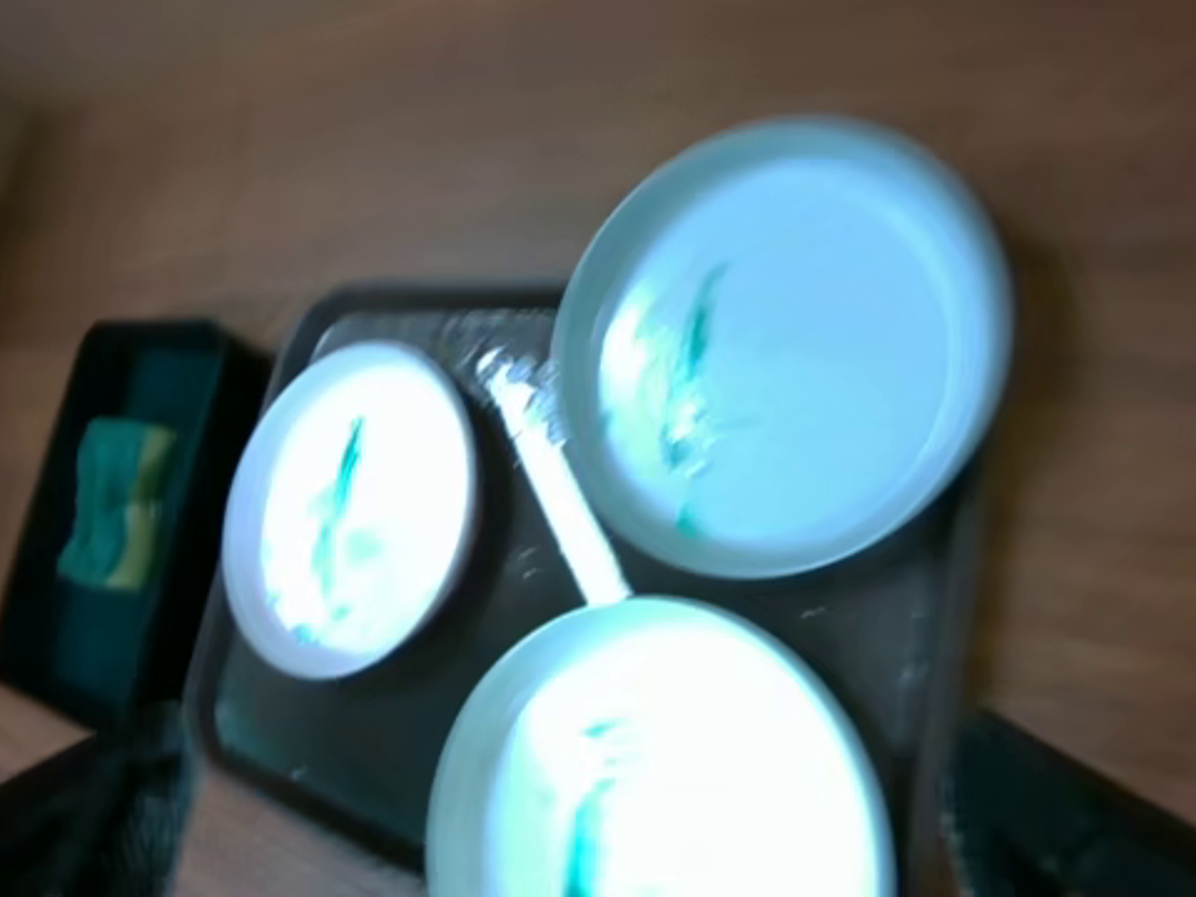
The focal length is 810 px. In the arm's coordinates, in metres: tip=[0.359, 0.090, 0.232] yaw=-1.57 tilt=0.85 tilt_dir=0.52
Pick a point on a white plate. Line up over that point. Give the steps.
White plate: pixel (352, 502)
Spot straight below the gripper: (893, 705)
Error right in the picture ≈ -0.280 m
Error up in the picture ≈ 0.104 m
Picture right, in the arm's axes = (cos(yaw), sin(yaw)) = (cos(-1.57), sin(-1.57)) = (0.001, -1.000)
Picture up, in the arm's axes = (-sin(yaw), cos(yaw)) = (1.000, 0.001)
Move = error right · picture right + error up · picture up = -0.280 · (0.001, -1.000) + 0.104 · (1.000, 0.001) = (0.104, 0.280) m
New position = tip + move = (0.359, 0.090) + (0.104, 0.280) = (0.463, 0.370) m
Distance to move = √(0.104² + 0.280²) = 0.299 m
Already lined up (within 0.02 m)? 0.299 ≥ 0.02, so no
